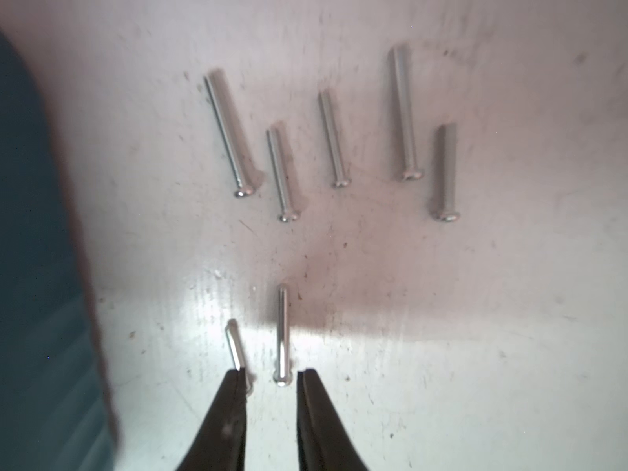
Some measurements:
The table at (443,367) — depth, in millimetres? Approximately 131 millimeters.
The screws at (333,138) — depth, in millimetres? Approximately 102 millimeters.
Pixel (386,73) — depth, in millimetres? Approximately 101 millimeters.
Pixel (376,37) — depth, in millimetres? Approximately 98 millimeters.
Pixel (557,261) — depth, in millimetres? Approximately 123 millimeters.
Pixel (53,290) — depth, in millimetres? Approximately 86 millimeters.
Any idea how far the screws at (333,138) is from pixel (376,37), in millimetres? 35 millimeters
Need depth of pixel (148,375) from the camera. (in millimetres) 120 millimeters from the camera.
